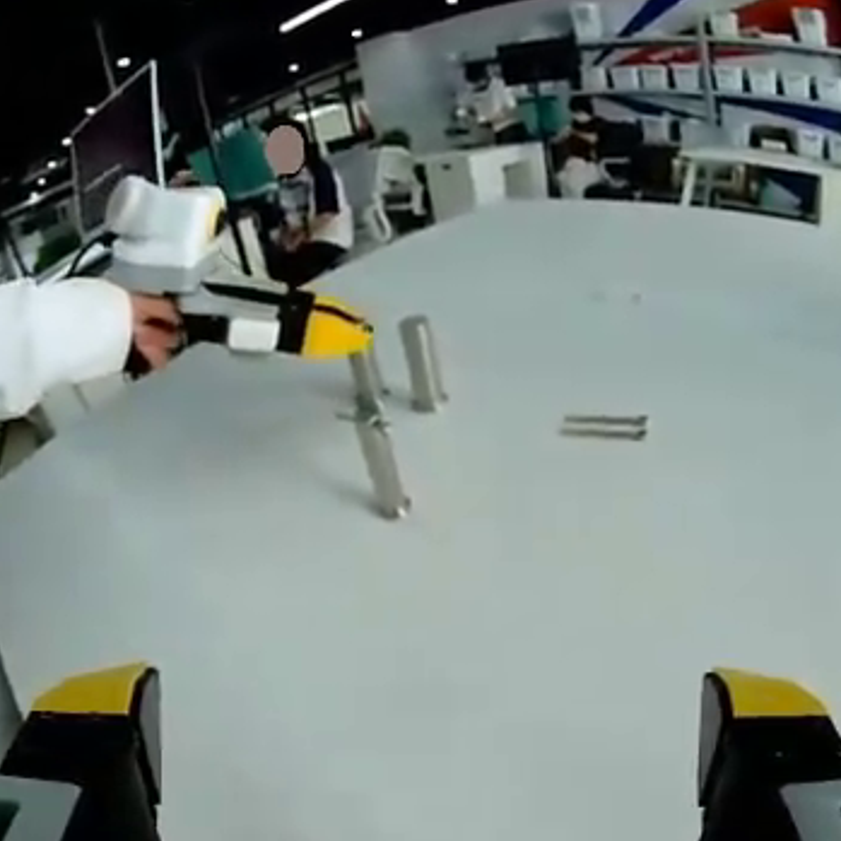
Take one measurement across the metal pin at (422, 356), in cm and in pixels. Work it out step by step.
Actual span ≈ 6.7 cm
Edge pixels: (415, 316), (432, 411)
Span in the image = √((432 - 415)² + (411 - 316)²) = 97 px
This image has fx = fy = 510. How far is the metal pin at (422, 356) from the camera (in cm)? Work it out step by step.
Distance from the camera = focal length × actual span / span in the image = 510 × 6.7 / 97 = 35.2 cm
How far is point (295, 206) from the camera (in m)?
2.13
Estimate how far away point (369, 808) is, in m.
0.15
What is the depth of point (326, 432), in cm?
36.2
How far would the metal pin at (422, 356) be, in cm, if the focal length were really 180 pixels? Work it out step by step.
Distance from the camera = focal length × actual span / span in the image = 180 × 6.7 / 97 = 12.4 cm
